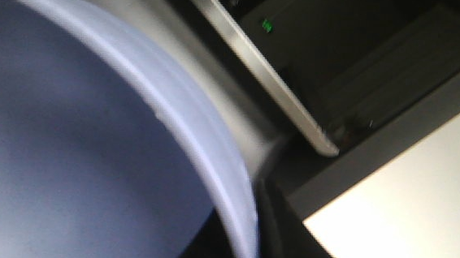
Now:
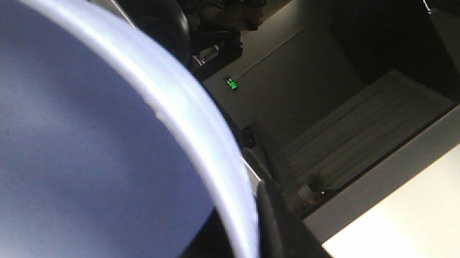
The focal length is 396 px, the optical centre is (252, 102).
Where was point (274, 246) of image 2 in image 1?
on the gripper
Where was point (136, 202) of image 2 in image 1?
hidden
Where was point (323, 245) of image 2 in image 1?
[370, 175]
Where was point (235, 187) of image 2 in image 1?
on the gripper
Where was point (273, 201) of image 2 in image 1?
on the gripper
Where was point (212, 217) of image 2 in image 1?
on the gripper
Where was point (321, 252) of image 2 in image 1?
on the gripper
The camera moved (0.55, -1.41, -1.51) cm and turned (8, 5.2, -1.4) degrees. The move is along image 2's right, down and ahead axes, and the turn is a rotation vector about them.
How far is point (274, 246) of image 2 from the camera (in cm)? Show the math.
In image 1: it moves with the camera, so can't triangulate
Depth ≈ 8.0 cm
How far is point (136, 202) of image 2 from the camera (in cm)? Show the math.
In image 1: hidden, so can't triangulate
Depth ≈ 15.4 cm
